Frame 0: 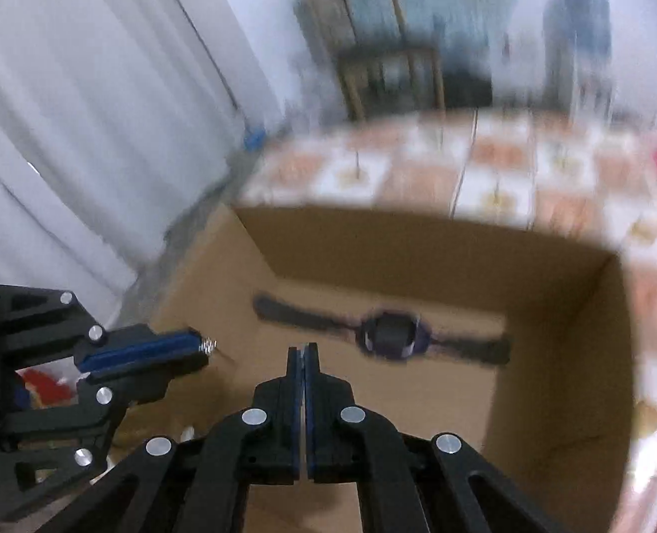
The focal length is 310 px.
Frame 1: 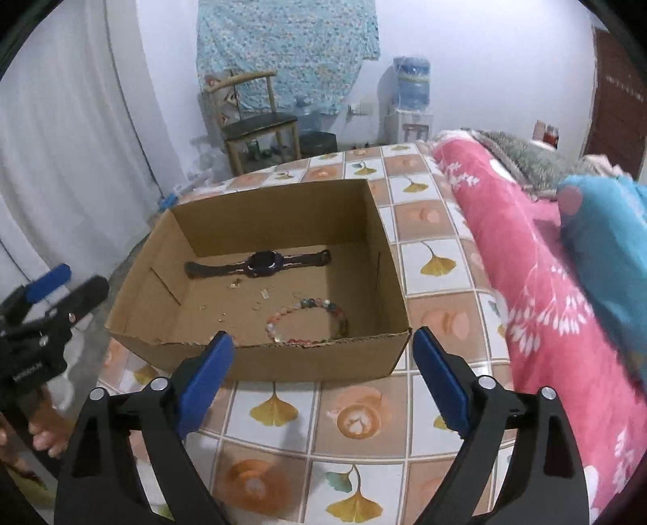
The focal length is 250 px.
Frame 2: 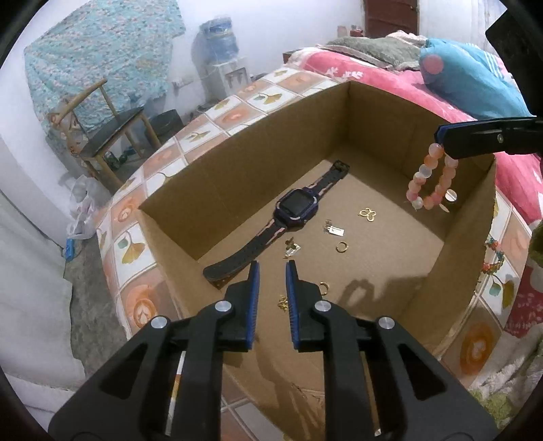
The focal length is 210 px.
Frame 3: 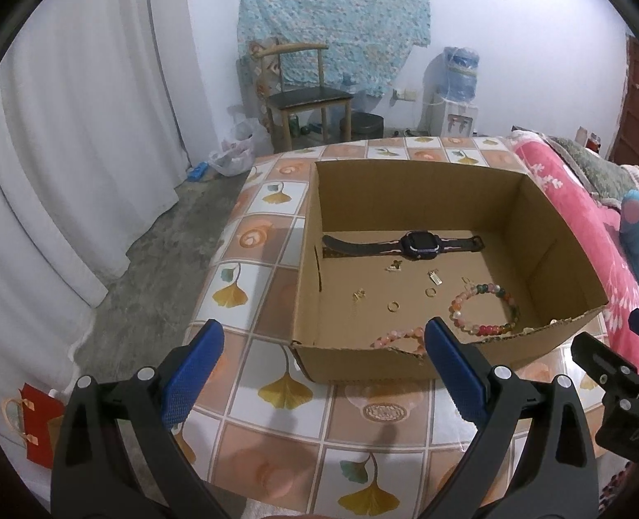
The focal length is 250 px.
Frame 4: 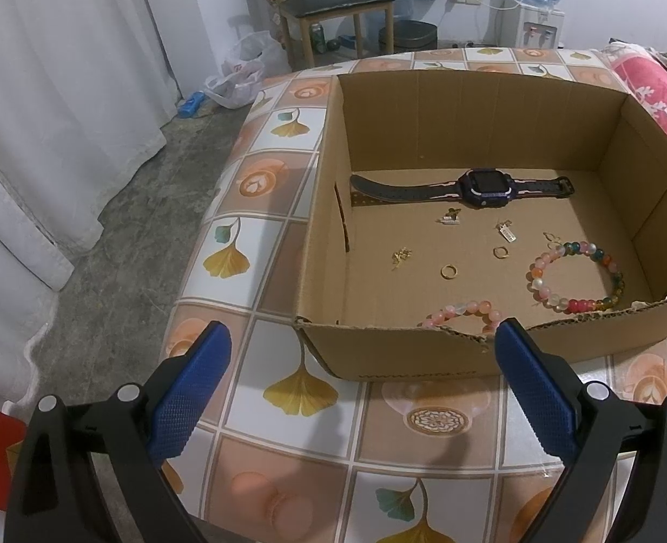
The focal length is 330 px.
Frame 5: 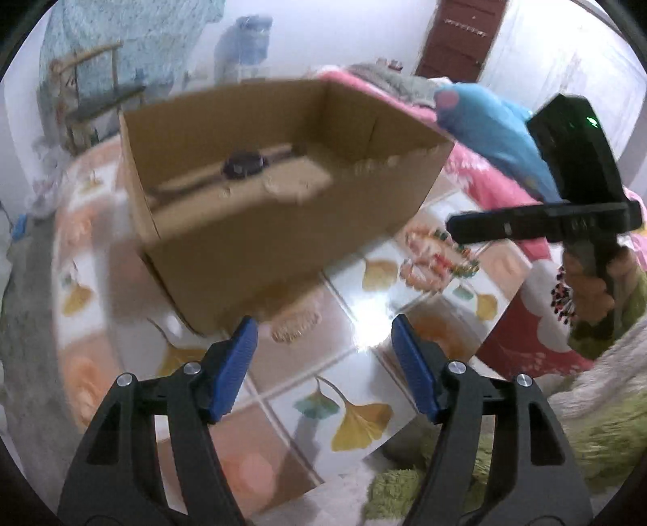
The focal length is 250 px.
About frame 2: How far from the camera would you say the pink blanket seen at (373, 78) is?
0.396 metres.
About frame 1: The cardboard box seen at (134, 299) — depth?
0.234 metres.
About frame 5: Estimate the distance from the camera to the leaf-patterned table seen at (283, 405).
0.150 metres.
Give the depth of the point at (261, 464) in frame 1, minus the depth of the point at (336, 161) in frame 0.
-0.236 metres.
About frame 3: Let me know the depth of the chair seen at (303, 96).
1.116 metres.
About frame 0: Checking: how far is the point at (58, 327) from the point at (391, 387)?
0.224 metres.
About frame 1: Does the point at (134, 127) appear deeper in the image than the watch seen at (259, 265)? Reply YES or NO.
YES.
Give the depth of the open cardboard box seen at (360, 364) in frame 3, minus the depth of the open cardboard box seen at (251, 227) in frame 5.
0.046 metres.
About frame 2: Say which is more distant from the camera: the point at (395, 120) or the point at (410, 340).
The point at (395, 120).
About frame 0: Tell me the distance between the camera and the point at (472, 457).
0.060 metres.
